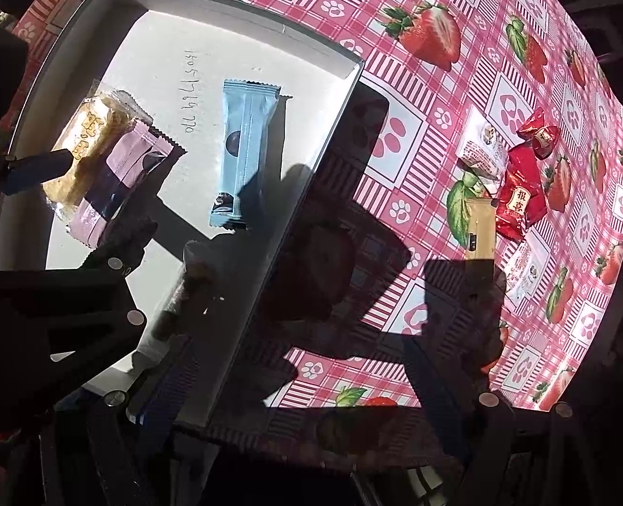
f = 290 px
Find the distance between the spot at pixel (x=261, y=230) and the camera.
A) 298 mm B) 193 mm
B
So which is further, the spot at pixel (x=239, y=275) or the spot at pixel (x=462, y=429)?
A) the spot at pixel (x=239, y=275) B) the spot at pixel (x=462, y=429)
A
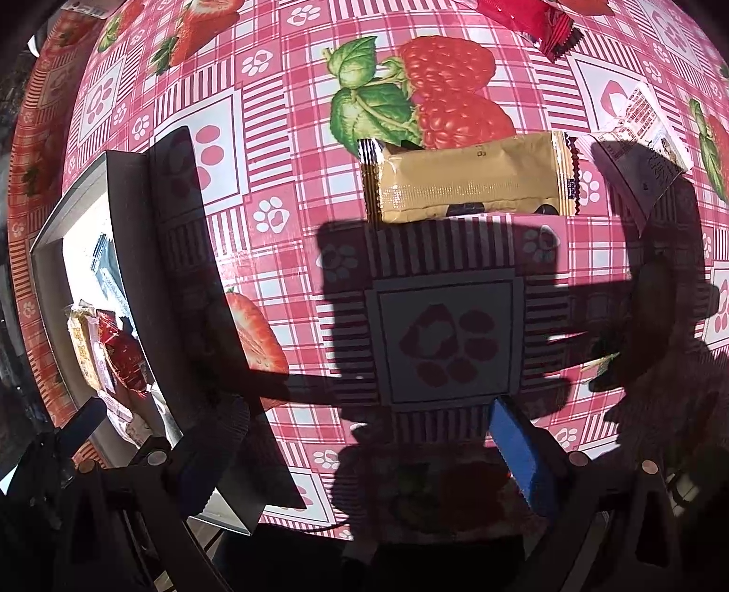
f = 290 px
Find the distance between the spot at pixel (x=195, y=346) and the camera.
A) 267 mm B) 164 mm
B
So which is further, the spot at pixel (x=207, y=86) or the spot at pixel (x=188, y=338)?
A) the spot at pixel (x=188, y=338) B) the spot at pixel (x=207, y=86)
A
